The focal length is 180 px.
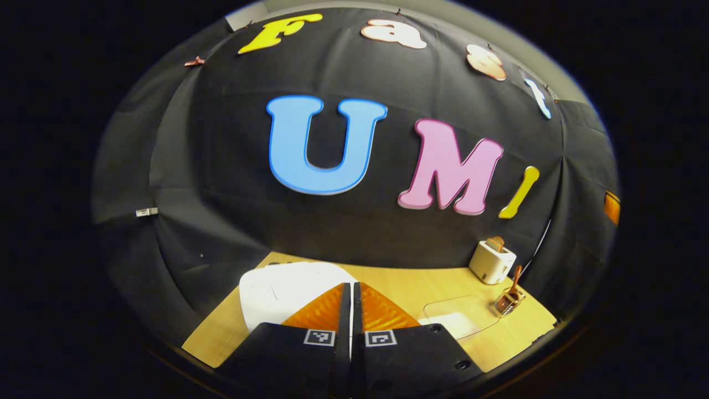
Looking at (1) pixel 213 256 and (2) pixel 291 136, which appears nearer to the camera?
(2) pixel 291 136

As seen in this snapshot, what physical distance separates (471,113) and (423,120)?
0.653 feet

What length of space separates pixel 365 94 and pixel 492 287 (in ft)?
3.299

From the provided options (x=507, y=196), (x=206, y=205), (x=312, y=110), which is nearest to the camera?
(x=312, y=110)

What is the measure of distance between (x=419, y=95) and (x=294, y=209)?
1.817 feet

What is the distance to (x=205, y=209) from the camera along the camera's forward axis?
0.485 meters

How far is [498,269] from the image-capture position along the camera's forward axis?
50.9cm

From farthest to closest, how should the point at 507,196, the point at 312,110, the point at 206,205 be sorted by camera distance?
the point at 507,196
the point at 206,205
the point at 312,110

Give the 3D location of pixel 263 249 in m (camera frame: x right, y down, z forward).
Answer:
(-0.364, 0.212, 0.626)

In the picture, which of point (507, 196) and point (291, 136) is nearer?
point (291, 136)

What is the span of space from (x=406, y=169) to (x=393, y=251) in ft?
1.147

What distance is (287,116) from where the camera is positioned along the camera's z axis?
411 mm

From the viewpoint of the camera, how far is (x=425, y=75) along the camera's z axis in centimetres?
38.2

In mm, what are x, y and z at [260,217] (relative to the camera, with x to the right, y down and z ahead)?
(-319, 55, 538)

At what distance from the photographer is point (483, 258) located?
0.613 m

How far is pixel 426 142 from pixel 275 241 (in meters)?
0.636

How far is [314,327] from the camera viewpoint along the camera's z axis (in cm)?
7.4

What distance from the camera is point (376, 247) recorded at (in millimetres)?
625

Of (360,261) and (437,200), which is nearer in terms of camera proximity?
(437,200)

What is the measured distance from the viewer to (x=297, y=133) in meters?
0.434

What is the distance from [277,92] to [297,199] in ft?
1.237

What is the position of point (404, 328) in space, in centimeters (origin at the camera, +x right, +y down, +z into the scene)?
(2.5, 7.0, 6.4)

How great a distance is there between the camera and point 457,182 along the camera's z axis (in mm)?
505
